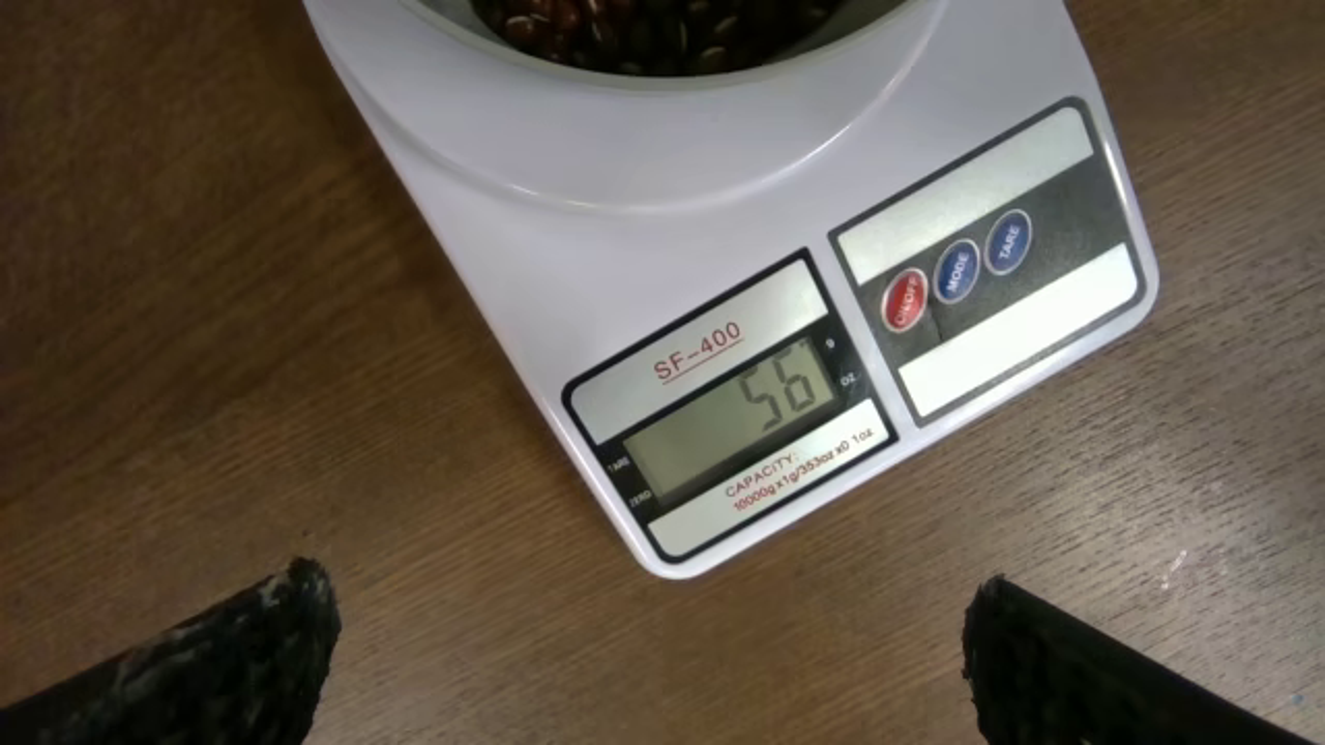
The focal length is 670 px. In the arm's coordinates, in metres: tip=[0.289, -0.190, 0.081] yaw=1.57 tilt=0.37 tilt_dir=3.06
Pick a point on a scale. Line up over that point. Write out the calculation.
Scale: pixel (793, 251)
Spot straight below the gripper: (650, 484)
Error right in the image ≈ 0.033 m
Error up in the image ≈ 0.057 m
Image right, in the arm's axes = (cos(yaw), sin(yaw)) = (cos(1.57), sin(1.57)) = (0.001, 1.000)
Image up, in the arm's axes = (-sin(yaw), cos(yaw)) = (-1.000, 0.001)
Move = error right * image right + error up * image up = 0.033 * (0.001, 1.000) + 0.057 * (-1.000, 0.001) = (-0.057, 0.033) m
New position = tip + move = (0.289, -0.190) + (-0.057, 0.033) = (0.232, -0.157) m
Distance to move = sqrt((-0.057)^2 + 0.033^2) = 0.066 m
Lined up before the move (within 0.02 m)? 0.066 >= 0.02, so no
